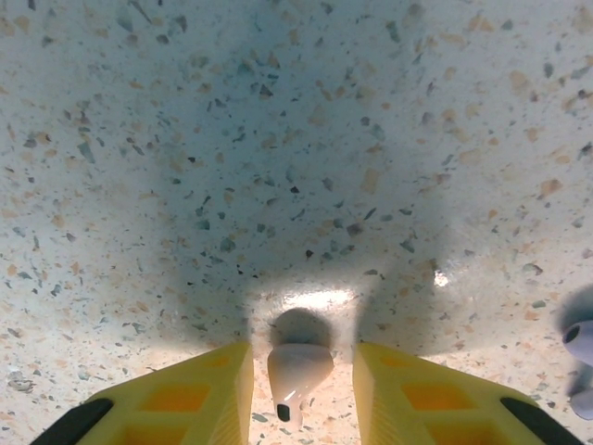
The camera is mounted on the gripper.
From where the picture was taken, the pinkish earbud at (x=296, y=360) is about 3.4 in away.
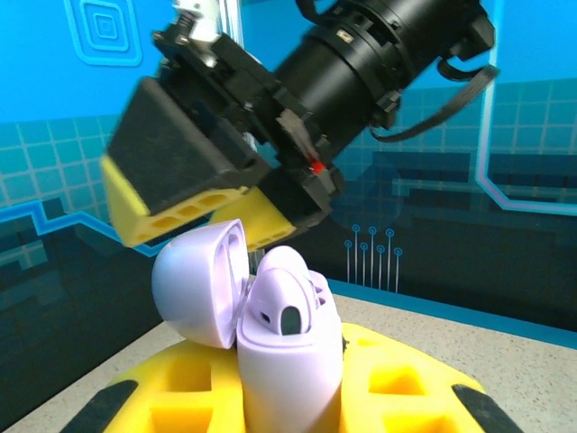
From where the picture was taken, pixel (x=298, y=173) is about 6.8 in away.
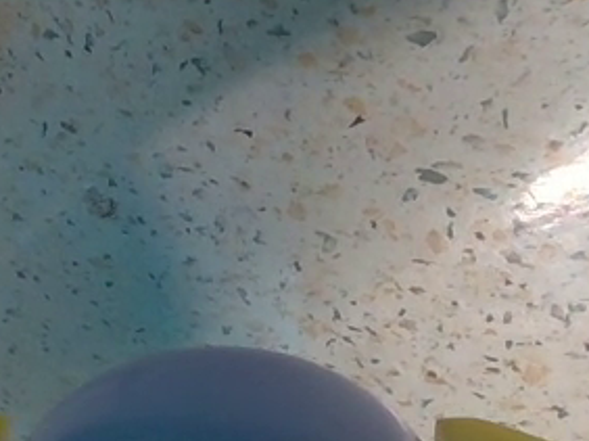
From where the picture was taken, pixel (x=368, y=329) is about 6.8 in away.
